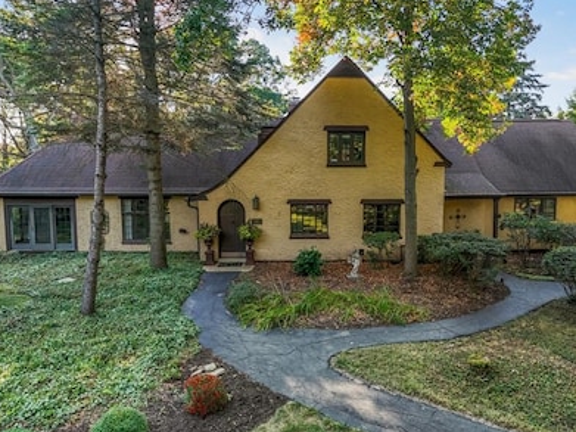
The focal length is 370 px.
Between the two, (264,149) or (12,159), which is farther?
(12,159)

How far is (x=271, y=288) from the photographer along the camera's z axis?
1043cm

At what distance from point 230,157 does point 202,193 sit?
12.9ft

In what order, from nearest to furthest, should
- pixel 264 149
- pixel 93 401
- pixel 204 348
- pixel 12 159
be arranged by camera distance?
pixel 93 401
pixel 204 348
pixel 264 149
pixel 12 159

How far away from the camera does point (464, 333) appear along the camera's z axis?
7.13 m

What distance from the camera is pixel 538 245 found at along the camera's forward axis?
1413 centimetres

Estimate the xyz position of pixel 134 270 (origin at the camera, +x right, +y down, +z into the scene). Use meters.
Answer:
(-4.74, 1.72, 12.77)

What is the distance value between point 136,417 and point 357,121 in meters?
10.9

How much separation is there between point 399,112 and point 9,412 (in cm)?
1185

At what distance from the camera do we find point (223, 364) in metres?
6.52

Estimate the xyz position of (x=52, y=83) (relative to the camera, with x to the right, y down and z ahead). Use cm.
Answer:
(-609, -353, 1077)

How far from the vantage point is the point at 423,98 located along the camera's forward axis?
983cm

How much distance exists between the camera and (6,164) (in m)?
26.0

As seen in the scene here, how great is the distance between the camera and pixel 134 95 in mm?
10438

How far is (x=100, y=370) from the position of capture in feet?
21.2

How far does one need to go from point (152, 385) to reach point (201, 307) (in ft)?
11.7

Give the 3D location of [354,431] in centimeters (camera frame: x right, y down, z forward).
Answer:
(83, 257, 444)

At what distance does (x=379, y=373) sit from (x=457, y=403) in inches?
49.3

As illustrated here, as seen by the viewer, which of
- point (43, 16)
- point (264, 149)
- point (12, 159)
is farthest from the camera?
point (12, 159)

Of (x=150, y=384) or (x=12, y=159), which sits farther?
(x=12, y=159)

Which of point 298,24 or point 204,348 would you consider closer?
point 204,348

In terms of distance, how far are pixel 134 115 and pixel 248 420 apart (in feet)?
29.2

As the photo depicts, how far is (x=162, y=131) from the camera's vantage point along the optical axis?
461 inches
